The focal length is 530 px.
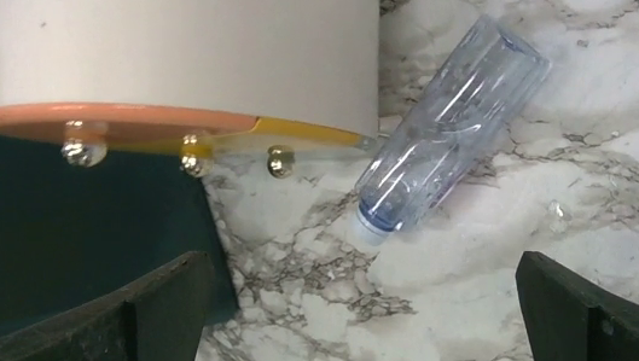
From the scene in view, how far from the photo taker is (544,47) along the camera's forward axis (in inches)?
13.35

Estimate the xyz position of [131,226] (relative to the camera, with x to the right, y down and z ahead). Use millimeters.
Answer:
(-171, 43, 506)

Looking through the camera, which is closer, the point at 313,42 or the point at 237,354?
the point at 313,42

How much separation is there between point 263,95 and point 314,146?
73 millimetres

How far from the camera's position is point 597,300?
0.097 metres

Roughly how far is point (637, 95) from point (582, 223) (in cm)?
8.6

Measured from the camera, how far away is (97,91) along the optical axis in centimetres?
24.9

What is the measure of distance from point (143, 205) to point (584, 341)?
48.5 centimetres

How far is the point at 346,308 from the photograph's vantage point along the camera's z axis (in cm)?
45.6

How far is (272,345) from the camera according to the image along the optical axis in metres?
0.520

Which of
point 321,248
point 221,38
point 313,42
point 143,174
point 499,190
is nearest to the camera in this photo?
point 221,38

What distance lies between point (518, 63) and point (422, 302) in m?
0.193

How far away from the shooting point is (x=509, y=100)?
0.348 m

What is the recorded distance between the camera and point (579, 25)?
32.3cm

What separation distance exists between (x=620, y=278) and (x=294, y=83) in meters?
0.228

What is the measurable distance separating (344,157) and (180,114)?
8.84 inches

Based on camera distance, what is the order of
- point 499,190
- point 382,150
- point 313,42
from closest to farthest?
1. point 313,42
2. point 499,190
3. point 382,150

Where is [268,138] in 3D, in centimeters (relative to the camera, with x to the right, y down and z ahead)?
(-2.7, -2.3, 29.4)

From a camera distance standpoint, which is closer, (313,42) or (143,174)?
(313,42)

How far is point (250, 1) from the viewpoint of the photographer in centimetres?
26.9

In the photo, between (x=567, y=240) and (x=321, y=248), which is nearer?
(x=567, y=240)

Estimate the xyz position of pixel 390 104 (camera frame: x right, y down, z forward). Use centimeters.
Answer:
(5.9, -6.2, 42.7)

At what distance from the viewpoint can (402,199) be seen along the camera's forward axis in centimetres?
37.6
